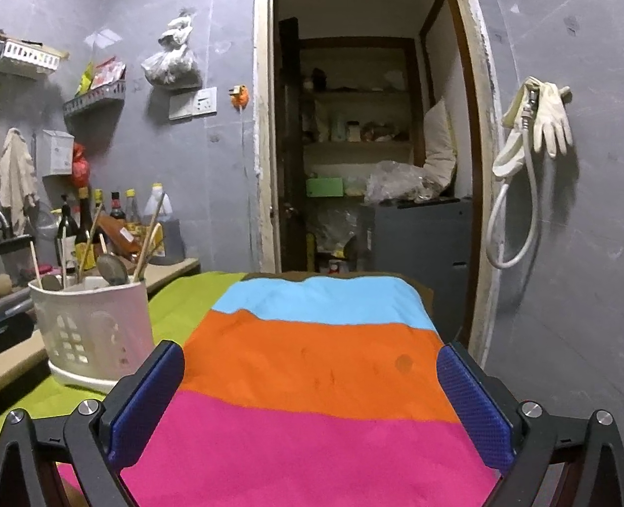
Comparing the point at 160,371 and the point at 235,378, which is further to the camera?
the point at 235,378

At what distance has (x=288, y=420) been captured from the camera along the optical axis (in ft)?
0.82

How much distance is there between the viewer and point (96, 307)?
0.24 m

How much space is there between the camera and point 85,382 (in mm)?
250

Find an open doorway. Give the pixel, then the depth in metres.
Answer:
(360, 147), 2.072 metres

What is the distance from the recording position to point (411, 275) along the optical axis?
1.25 m

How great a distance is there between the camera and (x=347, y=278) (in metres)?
0.61

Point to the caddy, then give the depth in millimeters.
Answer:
(95,330), 246 millimeters

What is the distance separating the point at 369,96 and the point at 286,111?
78.8cm

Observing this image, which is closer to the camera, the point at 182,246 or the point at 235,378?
the point at 235,378

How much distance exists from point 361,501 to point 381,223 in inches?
44.34

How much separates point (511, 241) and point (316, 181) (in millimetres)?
1381

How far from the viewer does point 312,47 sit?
6.176ft

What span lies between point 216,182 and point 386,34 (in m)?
1.86

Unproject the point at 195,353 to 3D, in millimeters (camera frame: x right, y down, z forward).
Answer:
(-153, 132, 365)

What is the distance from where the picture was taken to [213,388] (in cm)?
29.9

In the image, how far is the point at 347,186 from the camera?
6.811 feet

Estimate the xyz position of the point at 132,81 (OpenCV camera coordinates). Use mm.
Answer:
(-645, -624, 830)

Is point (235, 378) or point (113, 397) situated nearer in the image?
point (113, 397)
